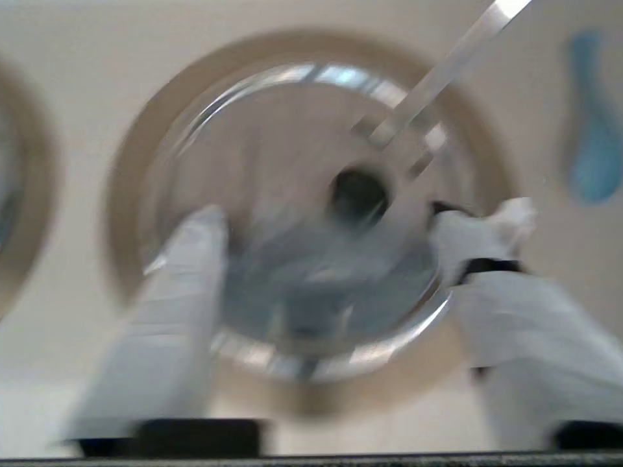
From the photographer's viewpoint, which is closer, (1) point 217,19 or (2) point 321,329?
(2) point 321,329

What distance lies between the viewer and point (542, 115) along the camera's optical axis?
340mm

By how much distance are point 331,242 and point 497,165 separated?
0.476 feet

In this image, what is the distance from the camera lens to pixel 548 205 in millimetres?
320

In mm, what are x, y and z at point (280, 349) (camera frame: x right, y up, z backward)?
(-21, -78, -279)

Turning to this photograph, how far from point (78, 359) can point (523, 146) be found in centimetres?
37.2

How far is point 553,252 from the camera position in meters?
0.311

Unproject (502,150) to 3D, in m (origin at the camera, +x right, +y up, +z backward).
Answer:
(0.149, 0.065, -0.332)

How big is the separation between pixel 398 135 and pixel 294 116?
0.084m

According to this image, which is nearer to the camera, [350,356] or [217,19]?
[350,356]

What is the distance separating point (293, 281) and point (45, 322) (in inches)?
7.37

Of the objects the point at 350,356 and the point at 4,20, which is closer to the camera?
the point at 350,356

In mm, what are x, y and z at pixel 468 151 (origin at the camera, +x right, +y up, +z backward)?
(123, 64, -331)

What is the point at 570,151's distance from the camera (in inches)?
13.05

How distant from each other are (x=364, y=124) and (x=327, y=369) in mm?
189

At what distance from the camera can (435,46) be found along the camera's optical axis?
35.7cm

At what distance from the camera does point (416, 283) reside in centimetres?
29.1

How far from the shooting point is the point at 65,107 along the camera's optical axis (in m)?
0.356

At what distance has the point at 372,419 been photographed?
10.88 inches

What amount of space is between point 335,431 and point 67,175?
290mm

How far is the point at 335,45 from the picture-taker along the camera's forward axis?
0.358 metres
